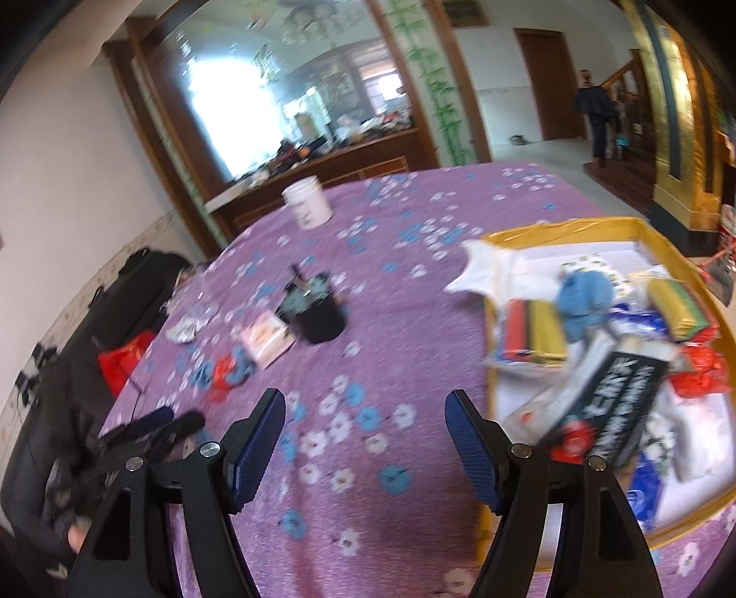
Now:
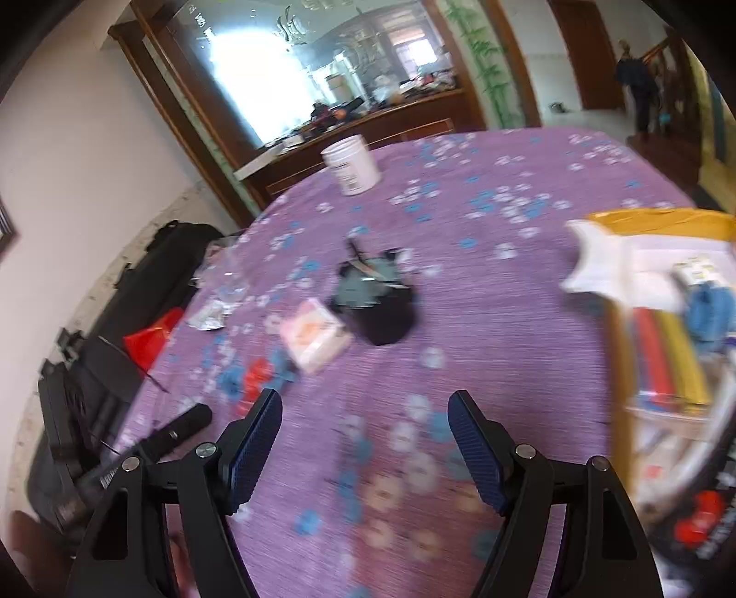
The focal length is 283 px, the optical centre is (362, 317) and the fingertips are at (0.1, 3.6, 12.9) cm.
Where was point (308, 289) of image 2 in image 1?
[265, 305]
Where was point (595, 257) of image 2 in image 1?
[476, 266]
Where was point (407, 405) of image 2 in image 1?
[332, 382]
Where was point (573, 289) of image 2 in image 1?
[452, 290]
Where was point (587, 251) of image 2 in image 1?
[469, 263]
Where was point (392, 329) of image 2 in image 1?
[323, 330]
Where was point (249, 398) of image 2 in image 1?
[215, 389]
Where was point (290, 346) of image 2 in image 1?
[249, 347]
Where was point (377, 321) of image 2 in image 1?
[312, 324]
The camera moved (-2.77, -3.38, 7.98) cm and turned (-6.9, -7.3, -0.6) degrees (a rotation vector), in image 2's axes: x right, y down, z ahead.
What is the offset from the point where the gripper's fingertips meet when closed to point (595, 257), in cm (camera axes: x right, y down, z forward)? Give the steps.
Match in image 1: (476, 266)
Lens distortion: too large to triangulate
Depth ~ 14.8 cm
Right of the camera ~ 16.7 cm
Down from the camera ~ -4.3 cm
From the fingertips = (right, down, depth) - fingertips = (16.7, -4.3, 14.8) - (0.1, 3.6, 12.9) = (16.6, -7.9, 1.9) cm
Would closing now pinch that exact spot? no
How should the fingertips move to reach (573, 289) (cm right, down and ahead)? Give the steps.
Match in image 1: (452, 290)
Lens distortion: too large to triangulate
Depth ~ 14.6 cm
Right of the camera ~ 13.7 cm
Down from the camera ~ -1.8 cm
From the fingertips = (right, down, depth) - fingertips = (13.7, -1.8, 14.6) - (0.1, 3.6, 12.9) = (13.6, -5.4, 1.7) cm
Would closing now pinch that exact spot? no
